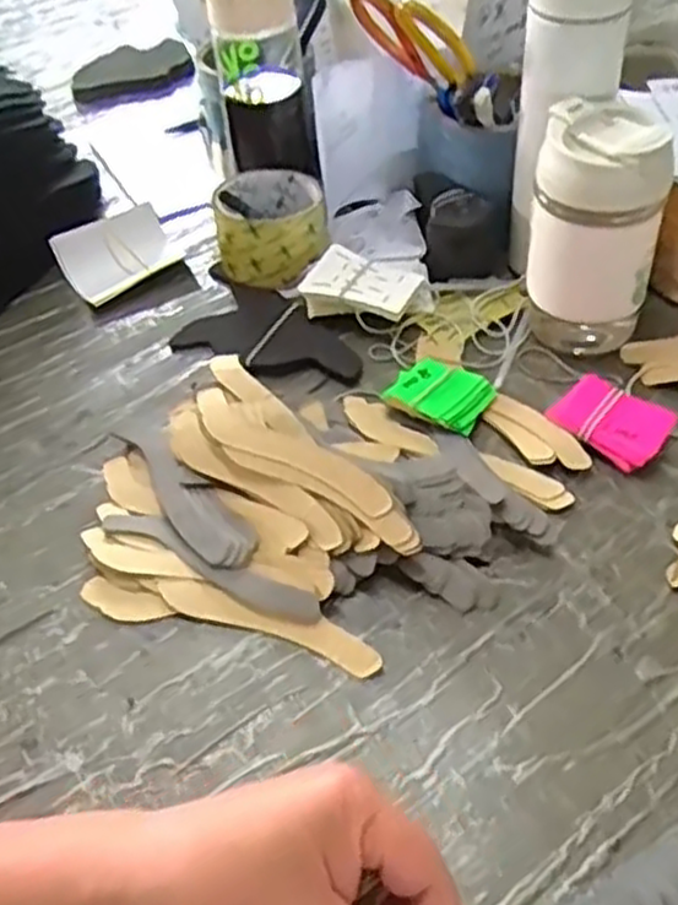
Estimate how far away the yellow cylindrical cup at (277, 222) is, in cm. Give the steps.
Endpoints: (270, 169), (270, 290)
Actual span ≈ 9.8 cm
Apparent span = 290 − 169 = 121 px
Focal length ≈ 870 px
Depth = focal length × actual span ÷ apparent span = 870 × 9.8 ÷ 121 = 70.5 cm
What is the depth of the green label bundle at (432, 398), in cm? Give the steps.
Endpoints: (398, 375), (484, 411)
Actual span ≈ 6.3 cm
Apparent span = √((484 − 398)² + (411 − 375)²) = 93 px
Depth = focal length × actual span ÷ apparent span = 870 × 6.3 ÷ 93 = 58.9 cm
